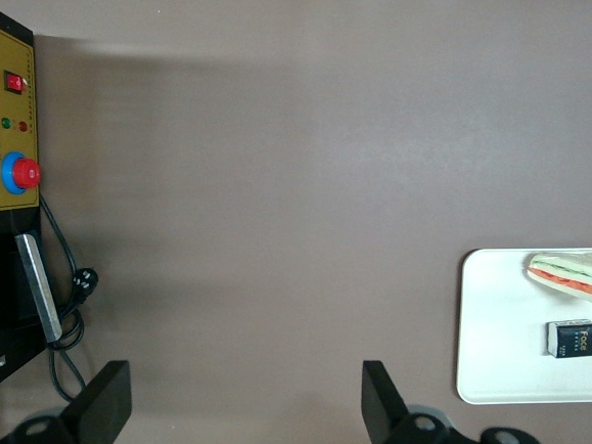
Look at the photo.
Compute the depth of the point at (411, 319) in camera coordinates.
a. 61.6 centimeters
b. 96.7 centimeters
a
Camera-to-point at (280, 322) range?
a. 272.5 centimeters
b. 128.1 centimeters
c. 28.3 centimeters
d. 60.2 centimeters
d
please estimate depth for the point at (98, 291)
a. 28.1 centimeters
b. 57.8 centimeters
b
